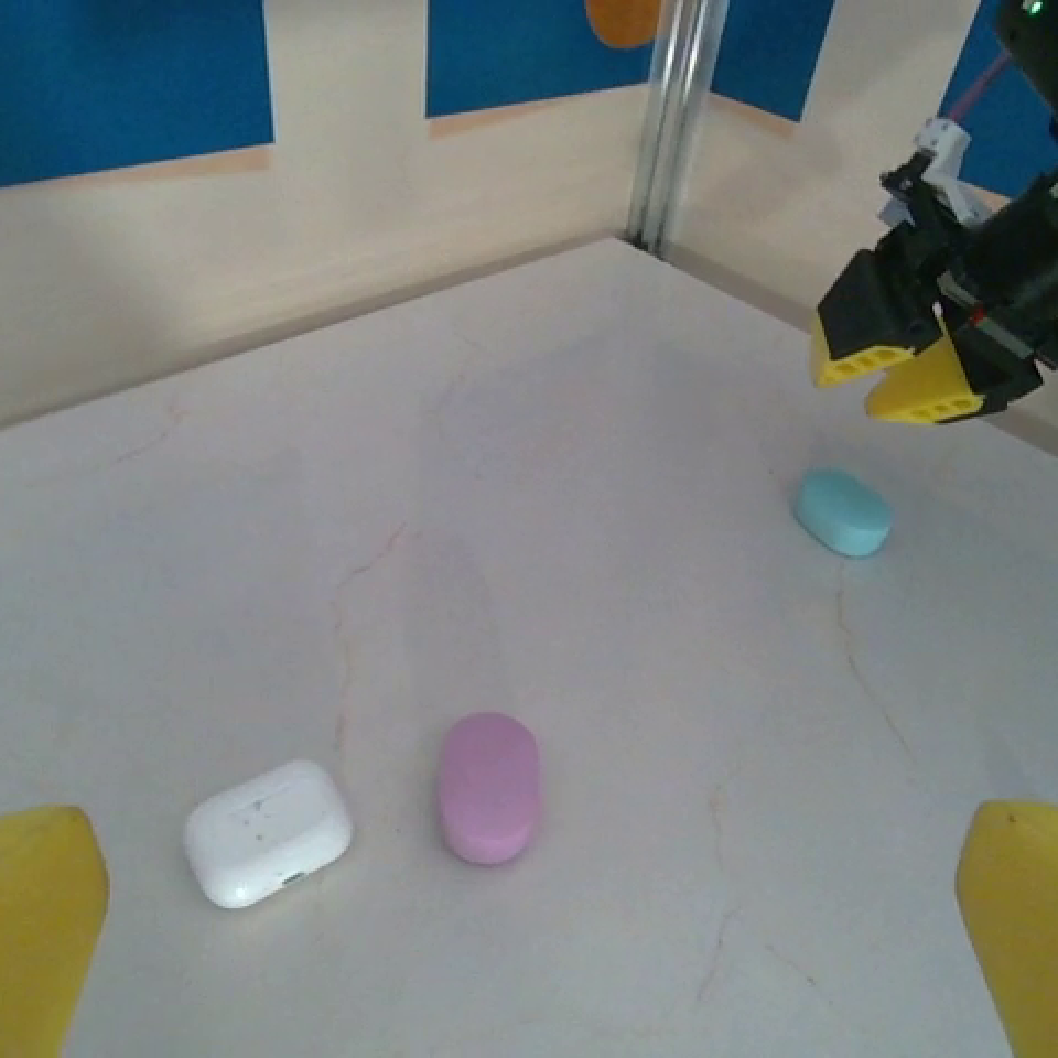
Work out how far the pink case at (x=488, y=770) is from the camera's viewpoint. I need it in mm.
345 mm
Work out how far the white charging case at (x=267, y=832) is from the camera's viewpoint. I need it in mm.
322 mm
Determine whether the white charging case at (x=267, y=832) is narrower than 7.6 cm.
yes
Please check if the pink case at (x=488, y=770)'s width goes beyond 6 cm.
no
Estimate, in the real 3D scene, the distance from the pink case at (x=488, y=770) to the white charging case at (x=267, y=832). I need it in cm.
8.6 cm
